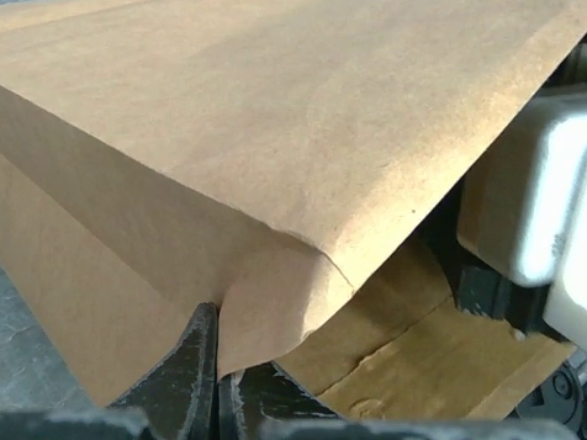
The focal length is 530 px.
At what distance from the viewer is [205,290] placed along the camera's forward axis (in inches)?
5.11

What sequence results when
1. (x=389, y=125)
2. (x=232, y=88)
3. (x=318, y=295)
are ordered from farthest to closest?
(x=232, y=88)
(x=389, y=125)
(x=318, y=295)

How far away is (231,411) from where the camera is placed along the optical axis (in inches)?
3.01

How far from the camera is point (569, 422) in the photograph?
1.670 ft

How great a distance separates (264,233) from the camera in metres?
0.102

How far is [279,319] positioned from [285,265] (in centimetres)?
1.0

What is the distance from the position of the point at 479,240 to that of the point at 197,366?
0.084m

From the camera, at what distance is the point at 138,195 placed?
0.433 ft

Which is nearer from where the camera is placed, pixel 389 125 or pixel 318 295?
pixel 318 295

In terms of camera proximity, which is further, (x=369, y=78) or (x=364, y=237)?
(x=369, y=78)

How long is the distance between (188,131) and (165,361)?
5.8 cm

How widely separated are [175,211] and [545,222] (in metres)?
0.082

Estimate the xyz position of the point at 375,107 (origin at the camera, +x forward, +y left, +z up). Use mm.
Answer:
(122, -17, 25)

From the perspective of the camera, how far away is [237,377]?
0.091m

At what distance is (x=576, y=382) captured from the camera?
1.749ft

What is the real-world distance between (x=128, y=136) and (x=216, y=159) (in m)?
0.029

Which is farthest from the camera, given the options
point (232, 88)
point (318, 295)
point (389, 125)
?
point (232, 88)

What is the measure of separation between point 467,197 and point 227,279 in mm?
69

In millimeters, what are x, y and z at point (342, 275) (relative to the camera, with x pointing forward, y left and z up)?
(92, -8, -9)

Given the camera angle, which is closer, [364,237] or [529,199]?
[364,237]

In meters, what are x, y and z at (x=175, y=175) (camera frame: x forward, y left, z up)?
(0.116, 0.026, 0.010)

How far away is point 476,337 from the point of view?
0.789 ft

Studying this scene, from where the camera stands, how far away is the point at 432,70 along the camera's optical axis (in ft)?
0.425
